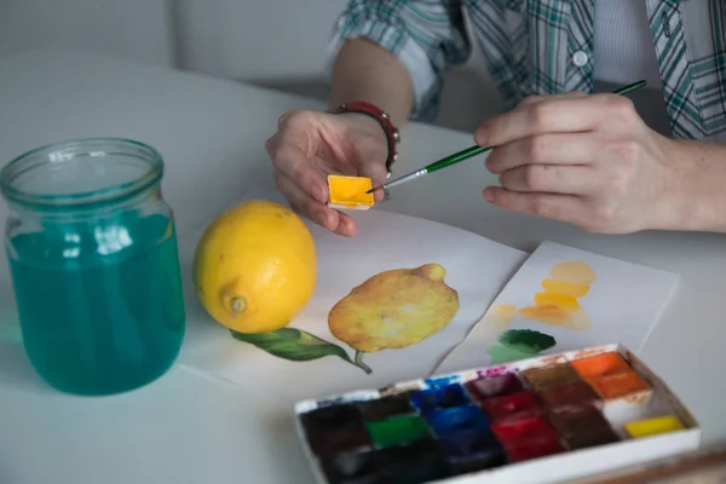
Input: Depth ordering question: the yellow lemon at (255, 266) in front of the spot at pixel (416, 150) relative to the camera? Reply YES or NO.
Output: YES
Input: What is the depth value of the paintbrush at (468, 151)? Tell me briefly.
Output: 66.3 cm, roughly.
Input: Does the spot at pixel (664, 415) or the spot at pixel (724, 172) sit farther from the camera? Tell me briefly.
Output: the spot at pixel (724, 172)
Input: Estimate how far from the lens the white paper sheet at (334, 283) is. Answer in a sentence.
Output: That's 66.9 cm.
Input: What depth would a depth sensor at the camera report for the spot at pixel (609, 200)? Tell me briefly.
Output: Roughly 64.4 cm from the viewpoint.
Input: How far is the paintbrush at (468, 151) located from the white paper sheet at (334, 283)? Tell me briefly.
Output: Just about 10.5 cm.
